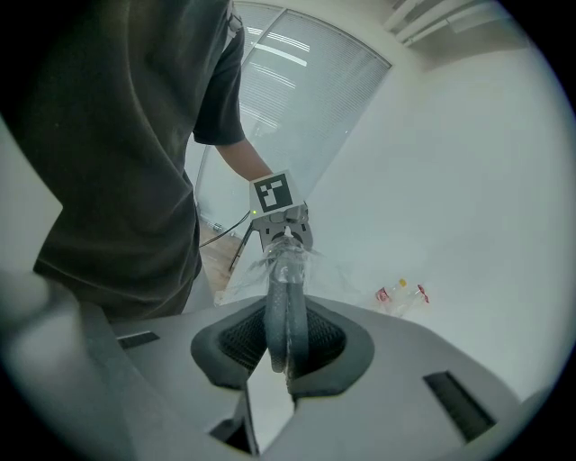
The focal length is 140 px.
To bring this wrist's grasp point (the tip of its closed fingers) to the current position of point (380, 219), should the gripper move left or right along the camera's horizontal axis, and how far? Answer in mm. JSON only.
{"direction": "right", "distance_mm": 509}

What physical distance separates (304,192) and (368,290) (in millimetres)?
1040

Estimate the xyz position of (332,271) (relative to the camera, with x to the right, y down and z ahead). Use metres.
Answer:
(0.246, 0.223, 0.683)

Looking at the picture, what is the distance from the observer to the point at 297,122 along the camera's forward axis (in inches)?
39.49

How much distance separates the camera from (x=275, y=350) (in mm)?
65

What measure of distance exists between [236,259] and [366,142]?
5.194 feet

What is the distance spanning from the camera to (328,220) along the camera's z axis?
1.03 meters

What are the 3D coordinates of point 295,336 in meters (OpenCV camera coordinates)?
(0.005, 0.062, 0.067)

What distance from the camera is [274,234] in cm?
25.0

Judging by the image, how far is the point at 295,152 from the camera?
3.754ft

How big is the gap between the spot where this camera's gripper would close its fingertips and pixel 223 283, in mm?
1243

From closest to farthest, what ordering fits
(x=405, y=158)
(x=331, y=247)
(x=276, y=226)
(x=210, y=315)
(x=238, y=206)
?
(x=210, y=315) → (x=276, y=226) → (x=405, y=158) → (x=331, y=247) → (x=238, y=206)

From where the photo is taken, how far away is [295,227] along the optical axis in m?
0.25

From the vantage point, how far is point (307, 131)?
3.415 feet

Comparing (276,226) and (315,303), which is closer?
(315,303)

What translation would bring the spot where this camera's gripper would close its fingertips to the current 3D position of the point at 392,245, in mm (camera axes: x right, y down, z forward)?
(497, 20, 424)

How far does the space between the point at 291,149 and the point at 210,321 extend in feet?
4.36

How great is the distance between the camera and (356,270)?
67.6 centimetres

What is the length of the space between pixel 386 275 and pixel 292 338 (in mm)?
633

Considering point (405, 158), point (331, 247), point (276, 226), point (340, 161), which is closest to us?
point (276, 226)

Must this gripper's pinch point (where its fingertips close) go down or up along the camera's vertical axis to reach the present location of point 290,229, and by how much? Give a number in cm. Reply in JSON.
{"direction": "up", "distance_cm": 5.4}

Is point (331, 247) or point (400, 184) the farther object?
point (331, 247)

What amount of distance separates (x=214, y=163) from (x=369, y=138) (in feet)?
4.51

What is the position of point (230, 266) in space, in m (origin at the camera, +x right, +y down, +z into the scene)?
(-0.555, 0.377, 1.286)

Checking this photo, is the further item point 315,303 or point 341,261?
point 341,261

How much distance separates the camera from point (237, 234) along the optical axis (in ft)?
5.25

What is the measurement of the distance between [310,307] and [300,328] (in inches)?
0.65
